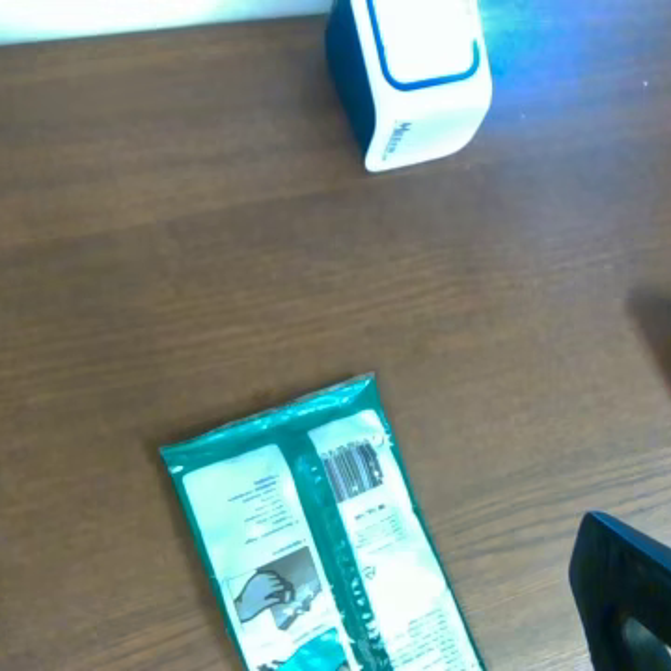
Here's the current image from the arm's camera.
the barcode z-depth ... 0.368 meters.
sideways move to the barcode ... Right by 0.046 meters.
